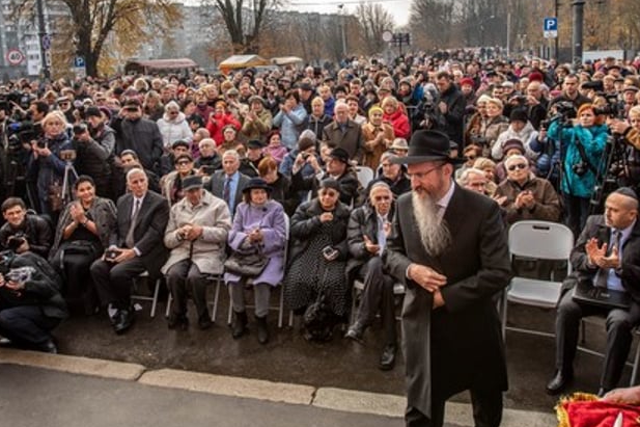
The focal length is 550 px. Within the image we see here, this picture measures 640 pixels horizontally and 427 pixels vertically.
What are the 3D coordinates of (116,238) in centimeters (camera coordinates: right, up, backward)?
(-247, -28, -662)

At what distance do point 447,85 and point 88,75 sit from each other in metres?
28.0

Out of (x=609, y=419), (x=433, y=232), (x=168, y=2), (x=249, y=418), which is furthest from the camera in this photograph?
(x=168, y=2)

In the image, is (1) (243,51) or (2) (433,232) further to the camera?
(1) (243,51)

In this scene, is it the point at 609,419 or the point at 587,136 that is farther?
the point at 587,136

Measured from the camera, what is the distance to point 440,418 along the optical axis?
3512 millimetres

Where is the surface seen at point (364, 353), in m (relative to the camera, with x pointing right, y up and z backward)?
(0.41, -1.31, -5.61)

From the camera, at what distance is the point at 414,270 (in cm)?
345

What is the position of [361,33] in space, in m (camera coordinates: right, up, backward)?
(5.52, 24.52, -73.15)

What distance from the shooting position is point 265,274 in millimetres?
6111

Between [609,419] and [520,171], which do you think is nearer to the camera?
[609,419]

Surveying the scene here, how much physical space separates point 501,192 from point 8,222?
228 inches

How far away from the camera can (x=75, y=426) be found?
15.0 feet

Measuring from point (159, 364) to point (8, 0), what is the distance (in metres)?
32.5

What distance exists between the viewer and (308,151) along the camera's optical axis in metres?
7.76

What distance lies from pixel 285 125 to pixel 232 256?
15.1ft

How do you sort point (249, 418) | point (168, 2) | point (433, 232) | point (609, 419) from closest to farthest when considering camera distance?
1. point (609, 419)
2. point (433, 232)
3. point (249, 418)
4. point (168, 2)

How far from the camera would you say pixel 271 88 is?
15.4 meters

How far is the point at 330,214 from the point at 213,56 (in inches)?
1555

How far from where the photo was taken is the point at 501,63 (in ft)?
73.9

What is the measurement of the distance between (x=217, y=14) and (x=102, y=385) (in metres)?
41.5

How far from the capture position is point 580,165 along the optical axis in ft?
23.6

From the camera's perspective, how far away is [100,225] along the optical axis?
655cm
